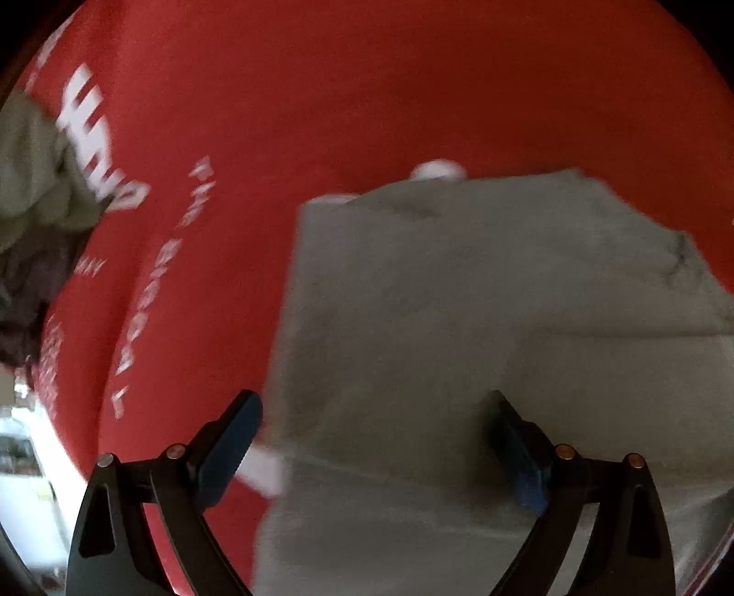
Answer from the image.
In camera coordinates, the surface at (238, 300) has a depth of 7.9 inches.
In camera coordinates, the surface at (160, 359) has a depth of 7.9 inches.
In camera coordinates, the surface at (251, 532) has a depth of 5.3 inches.
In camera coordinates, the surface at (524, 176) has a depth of 6.1 inches.
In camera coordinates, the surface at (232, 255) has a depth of 8.7 inches.
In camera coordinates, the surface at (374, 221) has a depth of 6.4 inches.
